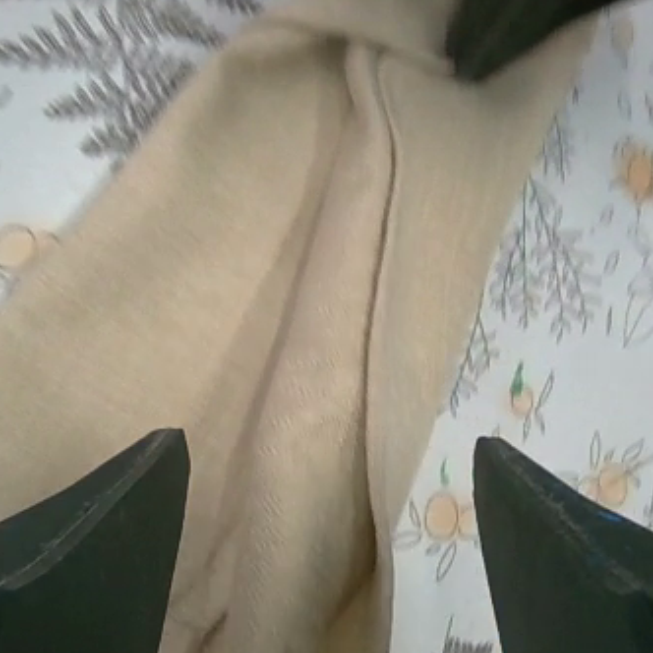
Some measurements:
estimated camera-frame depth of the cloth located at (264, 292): 8.1 in
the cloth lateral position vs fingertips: 0.7 in left
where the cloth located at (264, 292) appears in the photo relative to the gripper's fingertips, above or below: above
